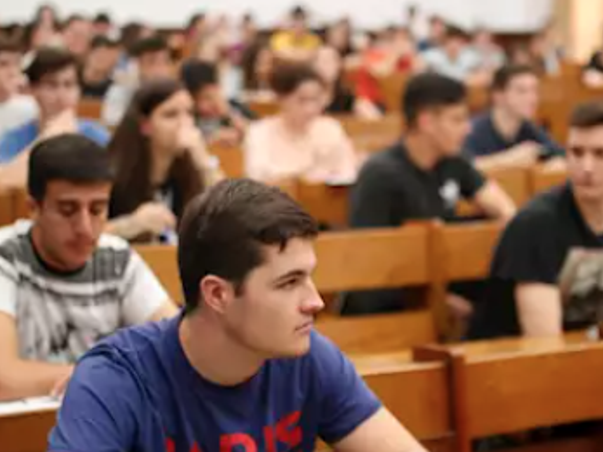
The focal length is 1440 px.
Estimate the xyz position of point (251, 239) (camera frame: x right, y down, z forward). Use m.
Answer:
(-0.07, 0.02, 2.04)

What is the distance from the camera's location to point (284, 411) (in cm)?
214

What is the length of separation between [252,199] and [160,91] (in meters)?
2.30

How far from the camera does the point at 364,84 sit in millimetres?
11977

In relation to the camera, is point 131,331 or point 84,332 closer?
point 131,331

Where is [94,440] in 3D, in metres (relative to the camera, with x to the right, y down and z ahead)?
(-0.28, 0.29, 1.96)

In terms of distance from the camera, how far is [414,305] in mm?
4469

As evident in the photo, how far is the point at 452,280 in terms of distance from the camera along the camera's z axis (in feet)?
14.8

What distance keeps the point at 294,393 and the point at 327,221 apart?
143 inches

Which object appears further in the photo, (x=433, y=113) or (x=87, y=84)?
(x=87, y=84)

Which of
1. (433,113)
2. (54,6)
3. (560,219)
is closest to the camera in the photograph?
(560,219)

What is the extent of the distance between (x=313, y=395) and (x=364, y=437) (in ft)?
0.37

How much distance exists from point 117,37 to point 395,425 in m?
12.2

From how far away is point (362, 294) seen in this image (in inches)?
179

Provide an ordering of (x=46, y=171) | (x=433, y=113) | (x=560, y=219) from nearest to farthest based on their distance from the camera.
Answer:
1. (x=46, y=171)
2. (x=560, y=219)
3. (x=433, y=113)

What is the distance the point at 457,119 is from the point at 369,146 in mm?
3101

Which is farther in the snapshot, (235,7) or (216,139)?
(235,7)

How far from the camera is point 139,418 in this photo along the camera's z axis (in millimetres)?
2018

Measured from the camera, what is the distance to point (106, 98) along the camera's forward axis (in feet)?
30.5

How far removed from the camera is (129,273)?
3.08 m

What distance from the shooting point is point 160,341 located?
209 cm

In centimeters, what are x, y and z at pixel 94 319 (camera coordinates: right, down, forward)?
(-43, 19, 302)

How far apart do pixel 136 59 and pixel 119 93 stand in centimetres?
23
